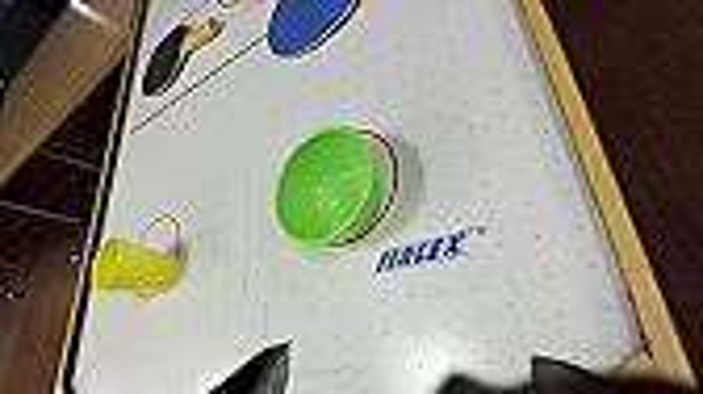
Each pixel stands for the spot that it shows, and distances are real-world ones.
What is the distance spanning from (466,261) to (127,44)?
1.197m

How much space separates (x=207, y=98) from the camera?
0.618m

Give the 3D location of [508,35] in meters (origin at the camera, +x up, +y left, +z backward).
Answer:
(0.141, -0.138, -0.330)

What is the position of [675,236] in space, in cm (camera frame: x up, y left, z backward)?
(-8.4, -68.2, -79.1)

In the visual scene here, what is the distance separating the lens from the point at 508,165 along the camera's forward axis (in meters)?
0.294

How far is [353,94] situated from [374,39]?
68 mm

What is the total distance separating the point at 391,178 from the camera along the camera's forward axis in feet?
1.163

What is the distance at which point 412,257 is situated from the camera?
0.315 metres

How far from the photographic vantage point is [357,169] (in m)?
0.371

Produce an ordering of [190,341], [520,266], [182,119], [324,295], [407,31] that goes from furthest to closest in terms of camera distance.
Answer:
[182,119]
[190,341]
[407,31]
[324,295]
[520,266]

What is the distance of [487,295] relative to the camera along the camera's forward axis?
27.1 centimetres

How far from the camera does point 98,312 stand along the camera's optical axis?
60.8cm

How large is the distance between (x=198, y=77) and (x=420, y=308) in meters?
0.572

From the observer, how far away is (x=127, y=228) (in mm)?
639

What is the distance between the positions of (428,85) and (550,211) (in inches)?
6.51

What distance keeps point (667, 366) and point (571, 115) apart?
0.162 metres

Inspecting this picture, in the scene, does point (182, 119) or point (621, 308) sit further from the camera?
point (182, 119)

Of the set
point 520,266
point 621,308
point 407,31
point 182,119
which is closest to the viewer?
point 621,308

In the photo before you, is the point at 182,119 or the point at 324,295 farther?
the point at 182,119

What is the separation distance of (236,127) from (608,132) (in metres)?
0.884

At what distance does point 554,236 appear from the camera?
25.9cm

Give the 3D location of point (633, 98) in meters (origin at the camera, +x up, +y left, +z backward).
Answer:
(0.238, -0.685, -0.913)
